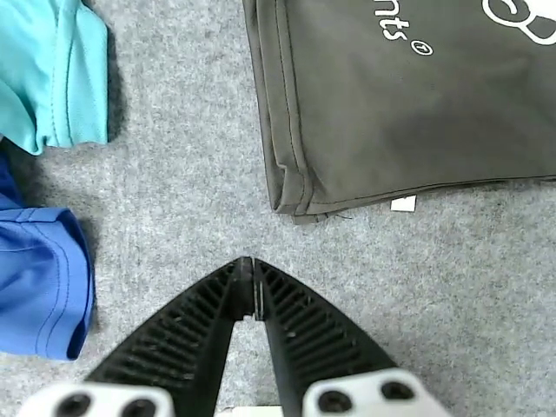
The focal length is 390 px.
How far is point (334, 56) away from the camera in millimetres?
223

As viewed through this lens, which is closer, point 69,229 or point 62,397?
point 62,397

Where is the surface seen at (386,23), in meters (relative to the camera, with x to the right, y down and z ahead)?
(0.065, -0.100, 0.220)

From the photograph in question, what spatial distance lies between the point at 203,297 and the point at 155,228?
13.5cm

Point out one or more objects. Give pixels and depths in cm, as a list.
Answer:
- blue shirt (35, 278): 23.4 cm

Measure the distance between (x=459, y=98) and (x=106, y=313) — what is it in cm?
24.4

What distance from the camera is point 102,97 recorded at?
0.21 m

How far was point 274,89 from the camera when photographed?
225 mm

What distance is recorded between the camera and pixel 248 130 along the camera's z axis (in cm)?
22.9

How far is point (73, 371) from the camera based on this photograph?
0.25 meters

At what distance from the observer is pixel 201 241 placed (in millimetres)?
238

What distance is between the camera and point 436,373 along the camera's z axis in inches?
9.60

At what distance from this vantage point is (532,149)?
226 millimetres

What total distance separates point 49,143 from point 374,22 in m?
0.19

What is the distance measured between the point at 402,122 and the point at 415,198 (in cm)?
4.4

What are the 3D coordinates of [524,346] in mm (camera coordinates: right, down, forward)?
(156, 86, 241)

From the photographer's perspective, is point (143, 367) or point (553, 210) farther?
point (553, 210)

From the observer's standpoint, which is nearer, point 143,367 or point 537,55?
point 143,367
